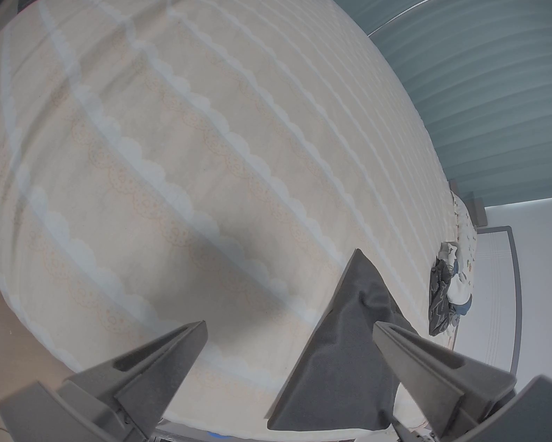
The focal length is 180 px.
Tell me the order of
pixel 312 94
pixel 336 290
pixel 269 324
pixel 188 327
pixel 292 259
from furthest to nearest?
pixel 312 94 > pixel 336 290 > pixel 292 259 > pixel 269 324 > pixel 188 327

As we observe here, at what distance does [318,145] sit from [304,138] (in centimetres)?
2.3

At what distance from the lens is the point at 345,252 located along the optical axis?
0.709 feet

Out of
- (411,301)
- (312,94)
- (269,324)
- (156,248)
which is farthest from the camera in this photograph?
(411,301)

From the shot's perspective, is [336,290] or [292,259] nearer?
[292,259]

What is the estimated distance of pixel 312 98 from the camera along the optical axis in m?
0.23

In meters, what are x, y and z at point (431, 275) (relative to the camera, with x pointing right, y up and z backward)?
(0.472, -0.157, -0.419)

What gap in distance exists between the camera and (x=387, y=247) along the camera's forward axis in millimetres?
281

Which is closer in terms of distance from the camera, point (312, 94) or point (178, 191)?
point (178, 191)

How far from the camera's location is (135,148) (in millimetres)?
114

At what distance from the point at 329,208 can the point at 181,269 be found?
169mm

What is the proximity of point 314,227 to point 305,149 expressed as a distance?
0.10 m

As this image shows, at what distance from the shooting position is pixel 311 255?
186 mm

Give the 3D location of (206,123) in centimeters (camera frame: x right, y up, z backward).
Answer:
(-6.2, 8.7, -14.9)

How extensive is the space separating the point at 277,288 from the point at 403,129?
644 millimetres

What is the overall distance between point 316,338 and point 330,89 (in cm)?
36.9

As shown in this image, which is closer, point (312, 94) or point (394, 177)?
point (312, 94)

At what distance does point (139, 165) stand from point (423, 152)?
903 millimetres

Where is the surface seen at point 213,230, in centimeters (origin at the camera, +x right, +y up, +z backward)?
(-4.9, -0.7, -13.7)

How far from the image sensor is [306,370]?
14.1cm

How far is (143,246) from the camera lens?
10.8 cm

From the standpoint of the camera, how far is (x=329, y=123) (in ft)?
0.81

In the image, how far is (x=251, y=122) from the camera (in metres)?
0.17
